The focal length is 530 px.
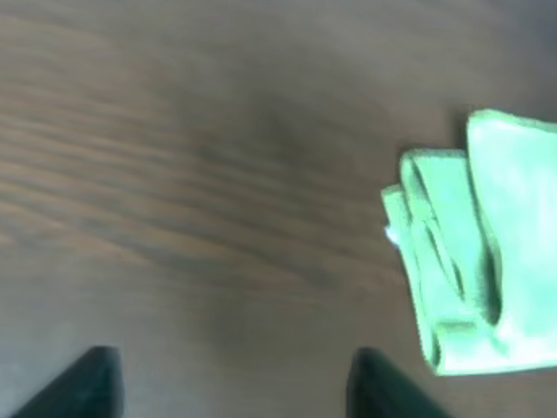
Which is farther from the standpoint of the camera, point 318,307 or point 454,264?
point 454,264

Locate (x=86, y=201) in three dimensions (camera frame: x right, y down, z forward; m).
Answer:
(-0.107, -0.004, 0.284)

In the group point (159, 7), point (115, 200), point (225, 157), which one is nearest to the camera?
point (115, 200)

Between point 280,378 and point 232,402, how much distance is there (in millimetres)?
28

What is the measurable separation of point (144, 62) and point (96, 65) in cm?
3.0

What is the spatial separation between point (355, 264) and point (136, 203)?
0.131 m

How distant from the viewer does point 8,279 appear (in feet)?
0.858

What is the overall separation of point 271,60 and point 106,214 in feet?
0.482

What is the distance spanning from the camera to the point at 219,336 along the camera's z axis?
28.0 centimetres

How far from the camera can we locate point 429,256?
326 mm

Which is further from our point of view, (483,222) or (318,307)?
(483,222)

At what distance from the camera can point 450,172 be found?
1.142 feet

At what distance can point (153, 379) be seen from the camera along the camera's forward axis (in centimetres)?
26.5

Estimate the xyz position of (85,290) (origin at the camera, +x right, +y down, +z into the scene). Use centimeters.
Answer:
(-10.2, 4.3, 27.0)

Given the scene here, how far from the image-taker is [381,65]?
362 millimetres

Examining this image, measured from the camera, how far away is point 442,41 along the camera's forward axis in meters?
0.382

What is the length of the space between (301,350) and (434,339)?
0.079 meters

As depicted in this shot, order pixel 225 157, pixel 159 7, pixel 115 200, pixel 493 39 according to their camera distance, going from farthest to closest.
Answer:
pixel 493 39 → pixel 159 7 → pixel 225 157 → pixel 115 200

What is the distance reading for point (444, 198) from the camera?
0.341 m

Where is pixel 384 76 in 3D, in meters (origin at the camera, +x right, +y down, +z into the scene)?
(0.071, -0.089, 0.360)

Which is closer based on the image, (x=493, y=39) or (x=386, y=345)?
(x=386, y=345)

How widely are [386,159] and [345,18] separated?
10.7cm

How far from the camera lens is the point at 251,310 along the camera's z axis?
0.948 ft
